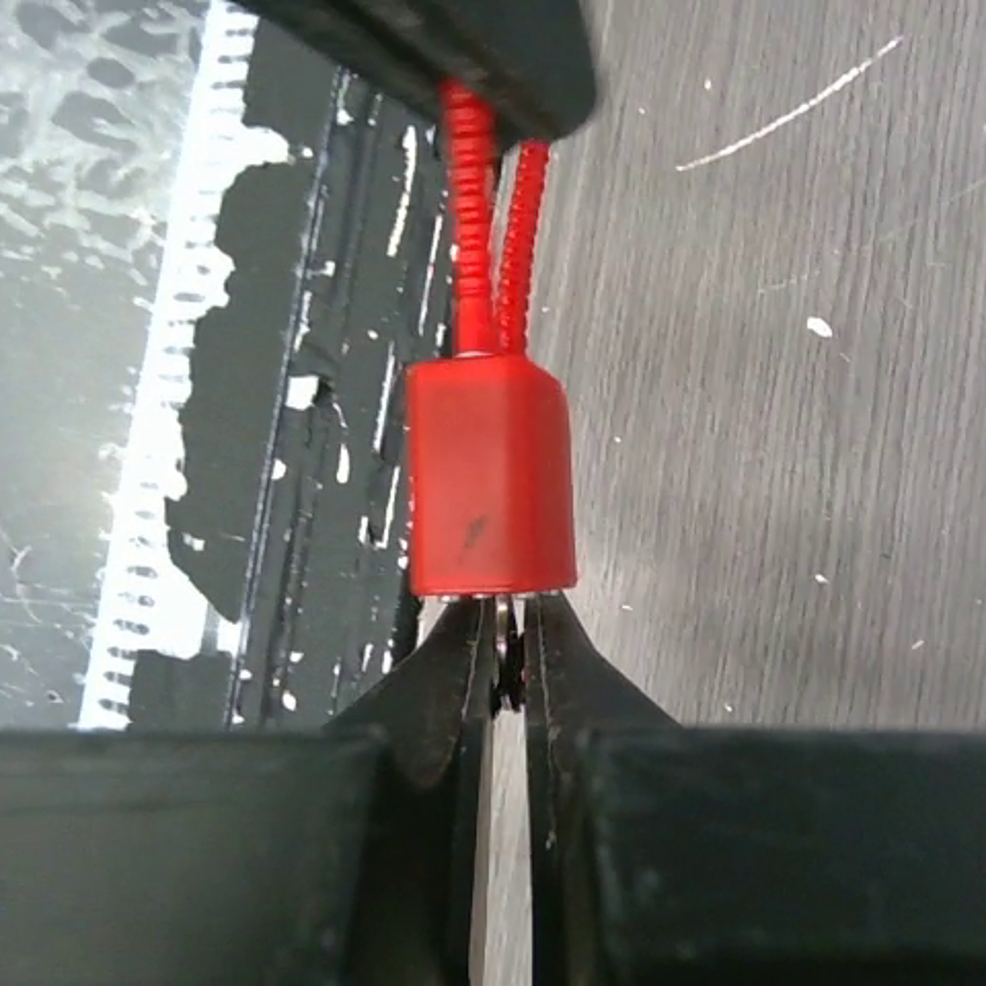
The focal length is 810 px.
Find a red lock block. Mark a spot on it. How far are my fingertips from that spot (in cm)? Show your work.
Where the fingertips would meet: pixel (511, 599), depth ≈ 14.9 cm
Red lock block: pixel (485, 415), depth ≈ 10.2 cm
Forward = object depth - fingertip depth = 10.2 - 14.9 = -4.7 cm
Right of the fingertips ≈ -0.2 cm
Down from the fingertips ≈ -2.9 cm
Straight-line distance = √(forward² + right² + down²) = √((-4.7)² + (-0.2)² + (-2.9)²) = 5.5 cm
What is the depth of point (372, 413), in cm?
29.5
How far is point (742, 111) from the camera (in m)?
0.27
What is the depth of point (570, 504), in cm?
10.9
